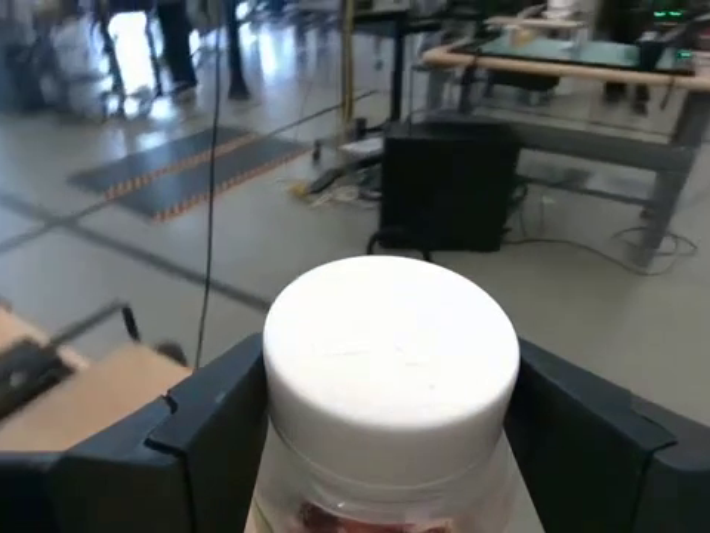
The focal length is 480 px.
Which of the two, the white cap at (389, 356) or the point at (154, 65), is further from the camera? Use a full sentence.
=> Of the white cap at (389, 356) and the point at (154, 65), the one with the larger depth is the point at (154, 65).
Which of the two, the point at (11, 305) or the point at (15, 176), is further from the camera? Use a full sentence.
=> Of the point at (11, 305) and the point at (15, 176), the one with the larger depth is the point at (15, 176).
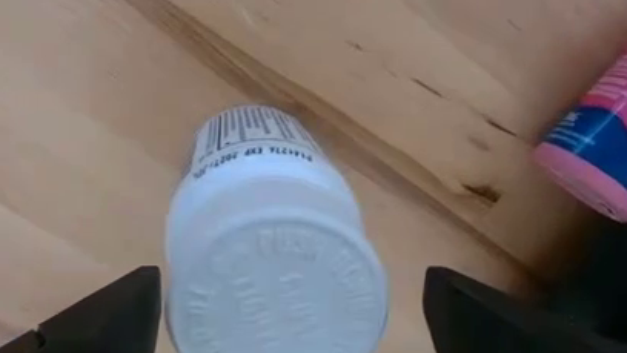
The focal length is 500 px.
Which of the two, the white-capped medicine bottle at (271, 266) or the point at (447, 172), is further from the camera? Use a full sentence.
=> Of the white-capped medicine bottle at (271, 266) and the point at (447, 172), the one with the larger depth is the point at (447, 172).
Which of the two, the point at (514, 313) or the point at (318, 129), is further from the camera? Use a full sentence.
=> Of the point at (514, 313) and the point at (318, 129), the one with the larger depth is the point at (318, 129).
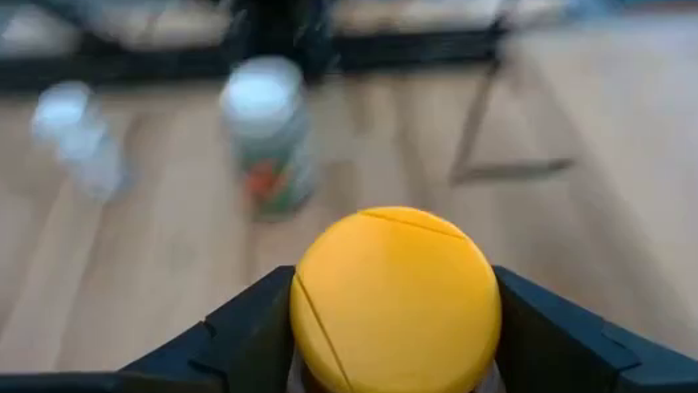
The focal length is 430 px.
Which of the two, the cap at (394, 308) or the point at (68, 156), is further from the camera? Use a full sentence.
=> Of the cap at (394, 308) and the point at (68, 156), the one with the larger depth is the point at (68, 156).
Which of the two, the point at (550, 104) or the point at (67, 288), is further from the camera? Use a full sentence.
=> Of the point at (550, 104) and the point at (67, 288), the one with the larger depth is the point at (550, 104).
